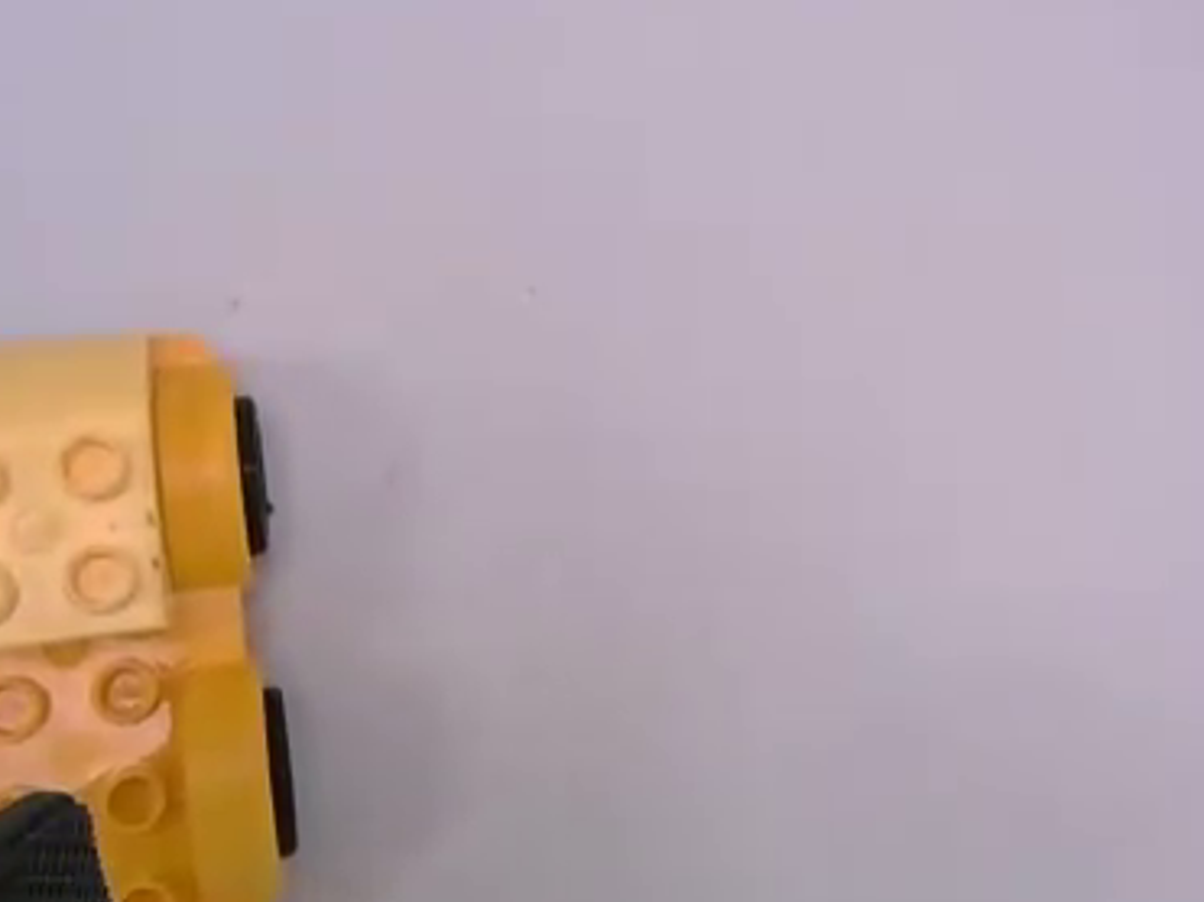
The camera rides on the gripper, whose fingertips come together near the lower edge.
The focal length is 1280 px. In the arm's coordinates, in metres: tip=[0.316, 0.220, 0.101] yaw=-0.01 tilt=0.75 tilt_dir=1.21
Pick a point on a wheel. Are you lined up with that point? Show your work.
Wheel: pixel (277, 702)
Spot straight below the gripper: (471, 776)
Gap right in the image ≈ -0.033 m
Gap up in the image ≈ 0.013 m
Image right, in the arm's axes = (cos(yaw), sin(yaw)) = (cos(-0.01), sin(-0.01)) = (1.000, -0.010)
Image up, in the arm's axes = (-sin(yaw), cos(yaw)) = (0.010, 1.000)
Move = gap right × image right + gap up × image up = -0.033 × (1.000, -0.010) + 0.013 × (0.010, 1.000) = (-0.033, 0.013) m
Target = tip + move = (0.316, 0.220) + (-0.033, 0.013) = (0.283, 0.233) m
Distance to move = √((-0.033)² + 0.013²) = 0.035 m
Lined up (within 0.02 m)? 0.035 ≥ 0.02, so no
